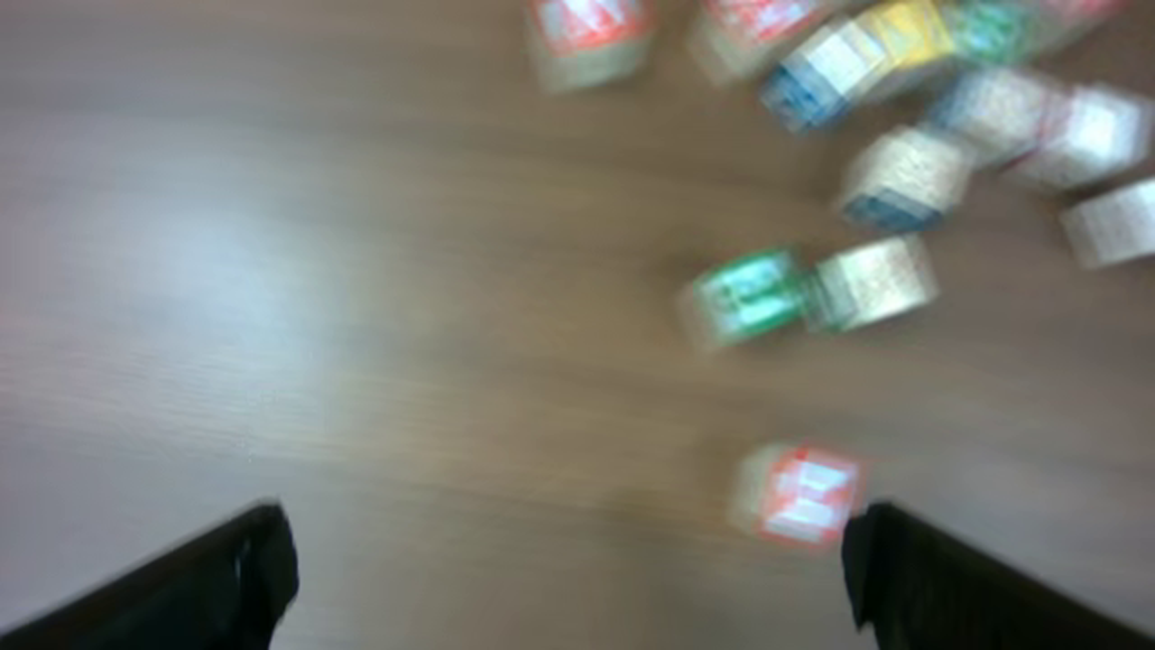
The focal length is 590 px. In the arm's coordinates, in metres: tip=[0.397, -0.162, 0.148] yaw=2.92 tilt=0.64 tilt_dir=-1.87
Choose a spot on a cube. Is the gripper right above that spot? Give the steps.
Cube: at (587, 33)
Spot straight below the gripper: (555, 470)
Offset right in the picture ≈ 0.011 m
Offset up in the picture ≈ 0.190 m
Picture right, in the arm's axes = (cos(yaw), sin(yaw)) = (cos(2.92), sin(2.92)) = (-0.976, 0.220)
Picture up, in the arm's axes = (-sin(yaw), cos(yaw)) = (-0.220, -0.976)
Move = offset right · picture right + offset up · picture up = 0.011 · (-0.976, 0.220) + 0.190 · (-0.220, -0.976) = (-0.053, -0.183) m
Target = tip + move = (0.397, -0.162) + (-0.053, -0.183) = (0.344, -0.345) m
Length of the move = √((-0.053)² + (-0.183)²) = 0.191 m
Lined up (within 0.02 m)? 0.191 ≥ 0.02, so no
